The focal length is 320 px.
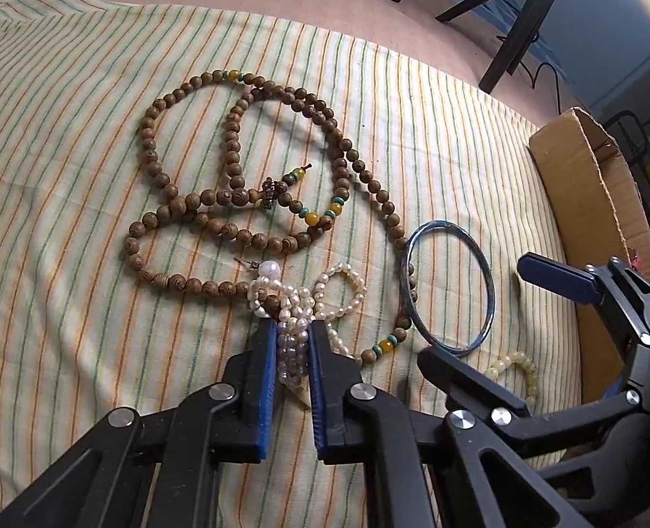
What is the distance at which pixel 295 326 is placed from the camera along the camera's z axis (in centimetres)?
11.9

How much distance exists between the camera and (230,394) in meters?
0.076

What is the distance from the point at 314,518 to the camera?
0.359 feet

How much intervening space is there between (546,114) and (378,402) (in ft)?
1.442

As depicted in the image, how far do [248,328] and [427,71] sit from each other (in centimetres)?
23.7

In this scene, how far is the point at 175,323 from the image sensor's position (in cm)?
11.3

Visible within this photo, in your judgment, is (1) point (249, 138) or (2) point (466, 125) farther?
(2) point (466, 125)

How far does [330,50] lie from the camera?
0.189 m

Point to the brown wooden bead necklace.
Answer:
(234,167)

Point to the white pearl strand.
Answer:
[294,335]

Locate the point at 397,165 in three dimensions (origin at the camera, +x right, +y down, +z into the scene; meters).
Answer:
(0.042, -0.055, 0.176)

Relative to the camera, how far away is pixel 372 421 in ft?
0.230

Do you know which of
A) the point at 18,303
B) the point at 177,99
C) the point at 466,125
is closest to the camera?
the point at 18,303

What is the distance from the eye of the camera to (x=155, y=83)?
0.135m

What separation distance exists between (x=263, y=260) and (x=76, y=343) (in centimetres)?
8.5

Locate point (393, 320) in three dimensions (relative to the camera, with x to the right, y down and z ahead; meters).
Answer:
(0.032, 0.026, 0.147)

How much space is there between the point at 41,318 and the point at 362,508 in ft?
0.528

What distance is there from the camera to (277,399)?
0.392 feet
